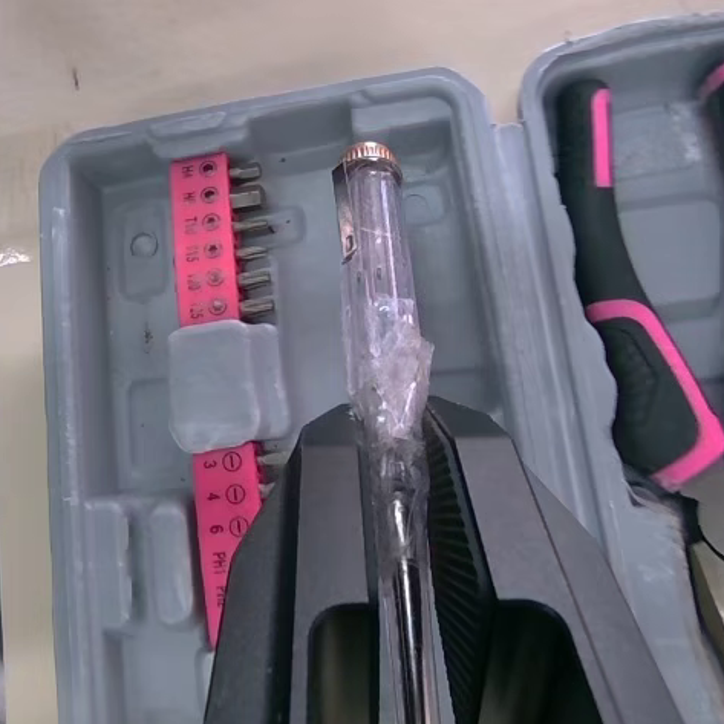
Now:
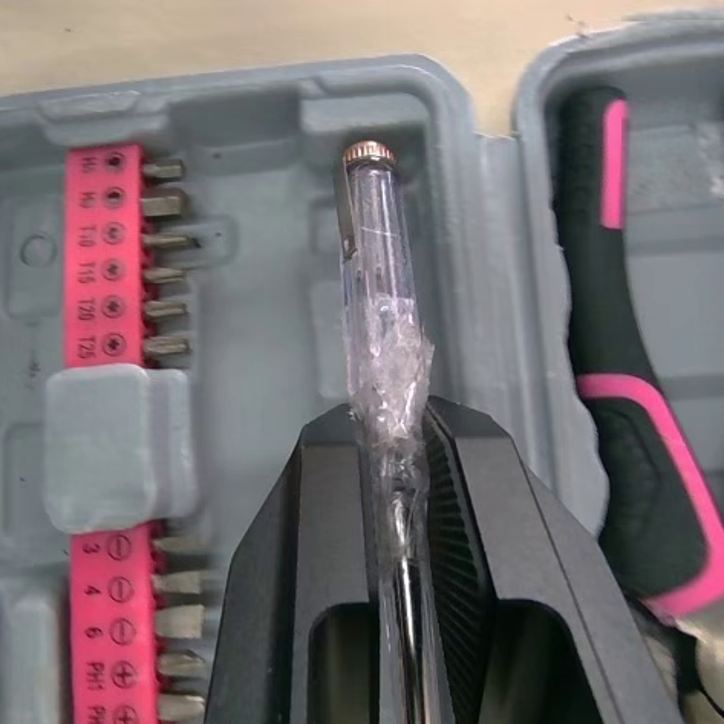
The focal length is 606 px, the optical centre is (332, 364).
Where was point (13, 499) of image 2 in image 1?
[139, 439]
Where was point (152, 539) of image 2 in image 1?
[256, 455]
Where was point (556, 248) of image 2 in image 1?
[560, 207]
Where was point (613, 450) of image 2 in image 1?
[618, 359]
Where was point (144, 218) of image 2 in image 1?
[233, 209]
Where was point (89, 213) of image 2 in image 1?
[191, 208]
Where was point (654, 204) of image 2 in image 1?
[638, 168]
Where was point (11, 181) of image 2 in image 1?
[121, 192]
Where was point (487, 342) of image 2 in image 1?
[511, 282]
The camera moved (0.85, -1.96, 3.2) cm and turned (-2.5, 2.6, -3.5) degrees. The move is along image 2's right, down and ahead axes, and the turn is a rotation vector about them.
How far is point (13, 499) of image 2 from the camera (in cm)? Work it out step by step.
Match in image 1: (139, 439)
Lens distortion: small
Corrected for the turn = (139, 439) rotated by (2.5, -2.6, 3.5) degrees = (106, 400)
Disparity in y = 400 - 499 = -99 px
Pixels from centre = 400 - 364 = 36 px
Depth = (focal length × move down - pixels from centre × move ahead) / disparity = (606 × (-1.96) - 36 × 3.2) / (-99) = (-1187.76 - 115.2) / (-99) = -1302.96 / (-99) = 13.2 cm
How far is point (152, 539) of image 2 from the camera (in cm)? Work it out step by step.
Match in image 1: (256, 455)
Lens distortion: small
Corrected for the turn = (256, 455) rotated by (2.5, -2.6, 3.5) degrees = (224, 423)
Disparity in y = 423 - 539 = -116 px
Pixels from centre = 423 - 364 = 59 px
Depth = (focal length × move down - pixels from centre × move ahead) / disparity = (606 × (-1.96) - 59 × 3.2) / (-116) = (-1187.76 - 188.8) / (-116) = -1376.56 / (-116) = 11.9 cm
